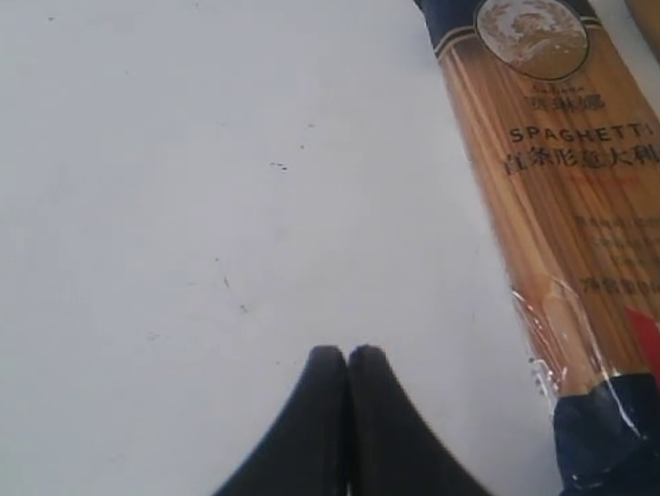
The estimated depth of the spaghetti packet seen at (596,249) from the camera is 200 millimetres.
The estimated depth of the point at (186,440) from the camera is 240 millimetres.
The estimated depth of the point at (542,4) from the camera is 320 millimetres.
The estimated depth of the point at (105,73) from the camera is 382 millimetres.
The estimated depth of the point at (596,438) from the camera is 157 millimetres.
The estimated depth of the point at (121,108) from the camera is 361 millimetres.
